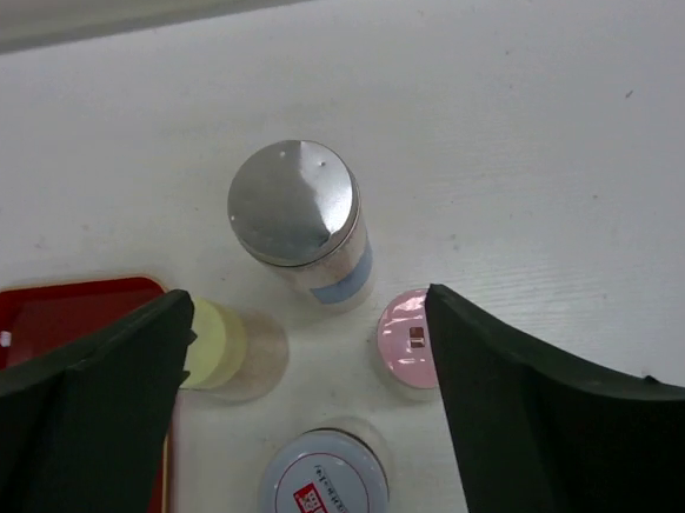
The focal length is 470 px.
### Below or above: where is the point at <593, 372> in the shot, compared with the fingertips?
below

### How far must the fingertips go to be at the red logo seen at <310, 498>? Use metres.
around 0.122 m

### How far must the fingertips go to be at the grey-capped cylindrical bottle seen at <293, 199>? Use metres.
around 0.066 m

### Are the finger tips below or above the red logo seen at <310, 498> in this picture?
above

